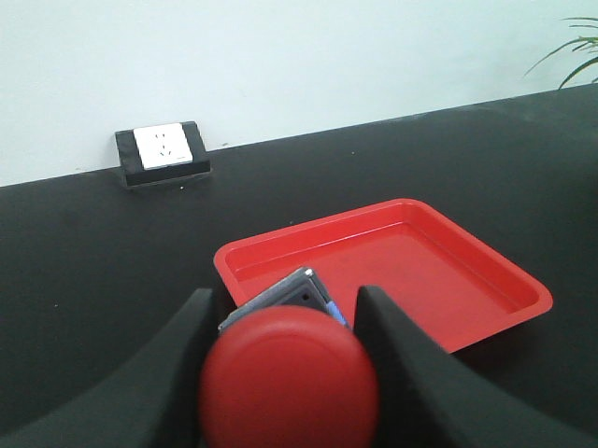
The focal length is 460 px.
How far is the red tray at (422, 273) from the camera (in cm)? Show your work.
Physical size ~ 35.7 cm
Opposite edges: (254, 237), (553, 302)
Apparent size = sqrt((553 - 254)**2 + (302 - 237)**2) = 306 px
Distance from the camera = focal length * physical size / apparent size = 460 * 35.7 / 306 = 53.7 cm
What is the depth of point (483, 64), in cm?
113.4
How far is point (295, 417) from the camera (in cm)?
7.9
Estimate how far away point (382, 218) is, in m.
0.680
